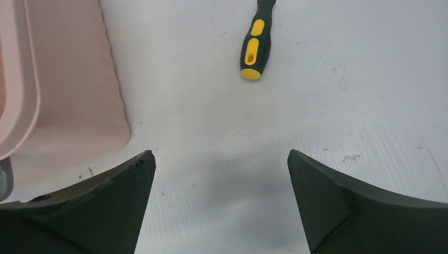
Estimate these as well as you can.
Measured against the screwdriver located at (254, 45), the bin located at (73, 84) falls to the left in the image.
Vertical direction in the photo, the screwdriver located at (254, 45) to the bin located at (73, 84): down.
